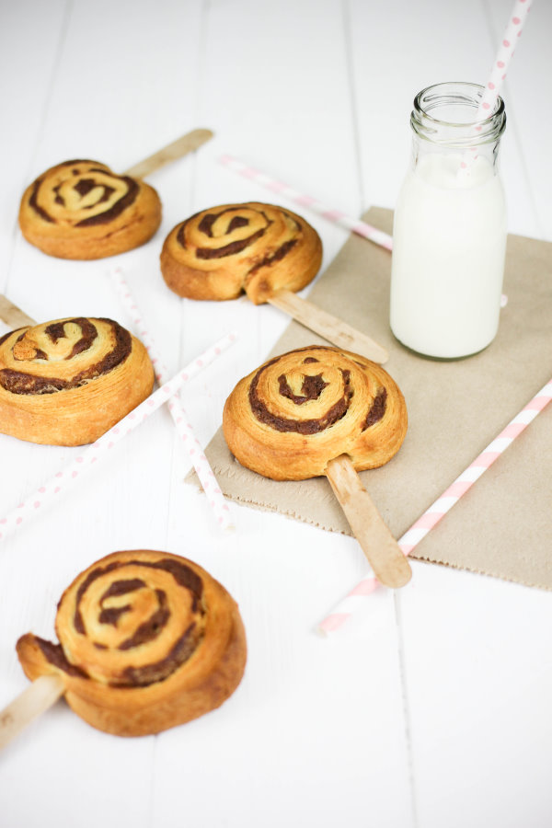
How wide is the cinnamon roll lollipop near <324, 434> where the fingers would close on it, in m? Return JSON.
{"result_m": 0.071}

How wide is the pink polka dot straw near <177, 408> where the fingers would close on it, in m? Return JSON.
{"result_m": 0.006}

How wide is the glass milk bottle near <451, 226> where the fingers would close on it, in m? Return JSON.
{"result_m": 0.050}

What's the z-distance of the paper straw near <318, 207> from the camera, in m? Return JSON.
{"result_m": 0.802}

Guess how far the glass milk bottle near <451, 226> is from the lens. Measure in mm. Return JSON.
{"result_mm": 635}

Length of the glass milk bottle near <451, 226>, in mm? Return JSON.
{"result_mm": 126}

